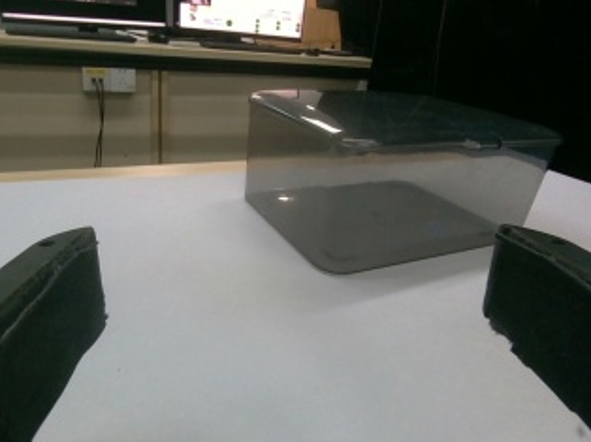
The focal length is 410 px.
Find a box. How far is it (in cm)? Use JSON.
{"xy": [396, 175], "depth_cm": 27.6}
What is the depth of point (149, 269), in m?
0.285
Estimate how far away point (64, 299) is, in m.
0.077
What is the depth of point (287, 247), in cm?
33.1
